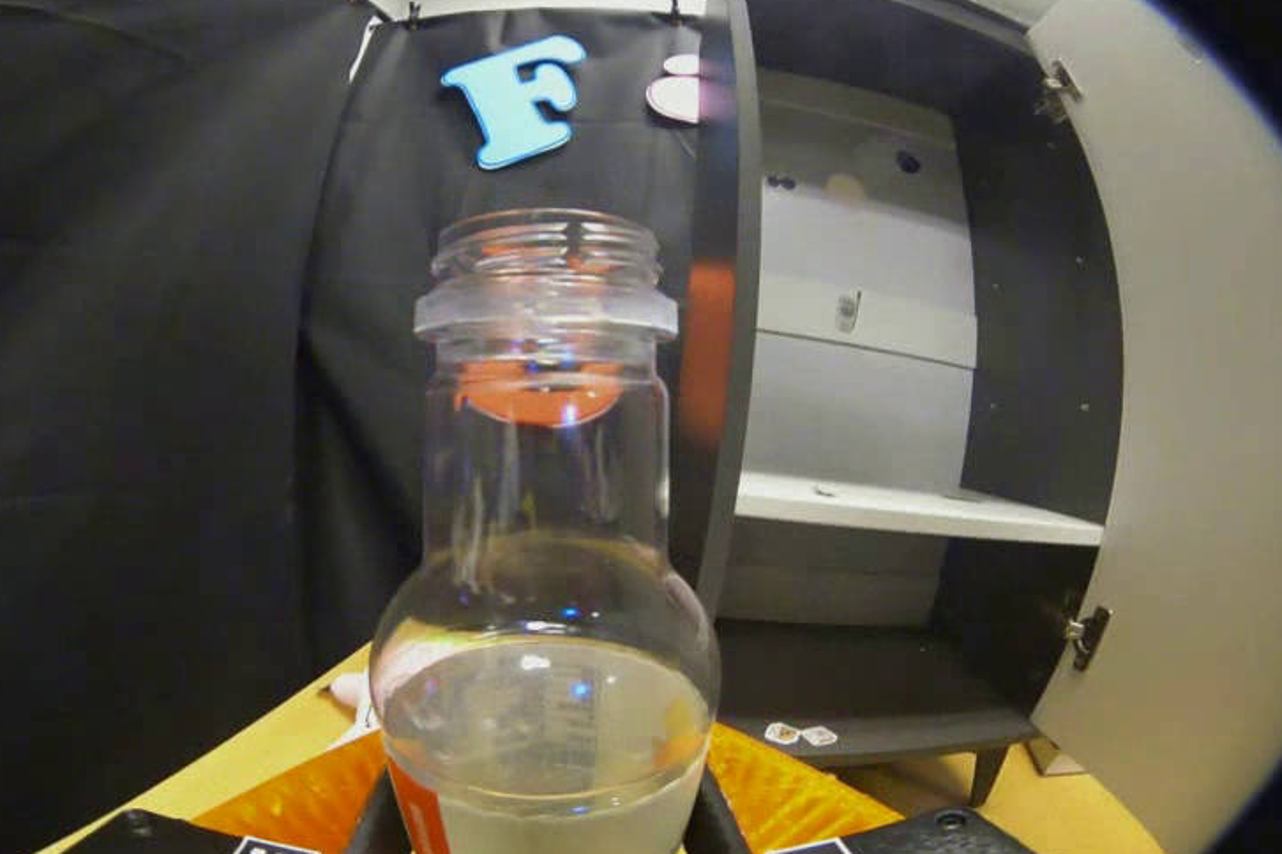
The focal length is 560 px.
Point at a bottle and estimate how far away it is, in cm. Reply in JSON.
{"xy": [546, 637], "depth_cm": 8.1}
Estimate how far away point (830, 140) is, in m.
0.494
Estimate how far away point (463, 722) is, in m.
0.079
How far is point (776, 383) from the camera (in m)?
0.526
